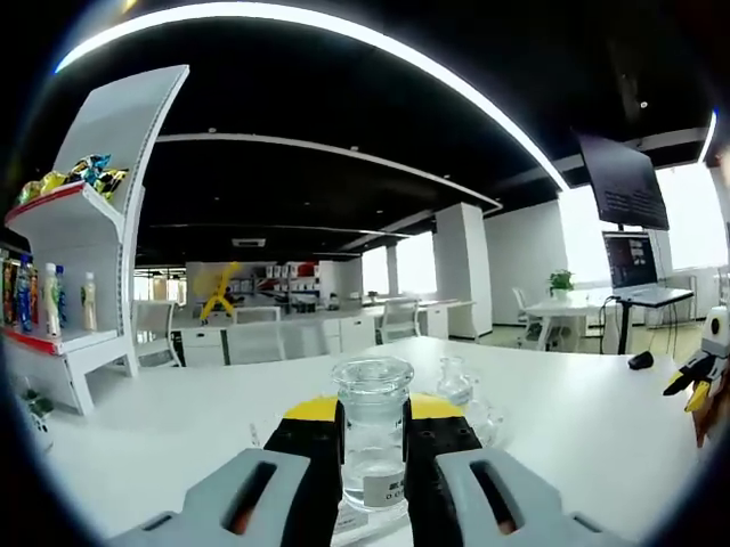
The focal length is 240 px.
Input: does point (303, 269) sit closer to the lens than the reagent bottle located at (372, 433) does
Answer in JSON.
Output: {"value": false}
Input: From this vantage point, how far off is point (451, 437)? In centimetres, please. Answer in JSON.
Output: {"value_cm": 6.3}
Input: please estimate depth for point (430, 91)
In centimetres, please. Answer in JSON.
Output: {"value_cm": 183.7}
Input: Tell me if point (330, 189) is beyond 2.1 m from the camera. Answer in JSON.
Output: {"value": true}
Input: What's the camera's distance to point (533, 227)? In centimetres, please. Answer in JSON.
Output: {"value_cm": 416.7}
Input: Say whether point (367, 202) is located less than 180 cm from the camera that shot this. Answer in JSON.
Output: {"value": false}
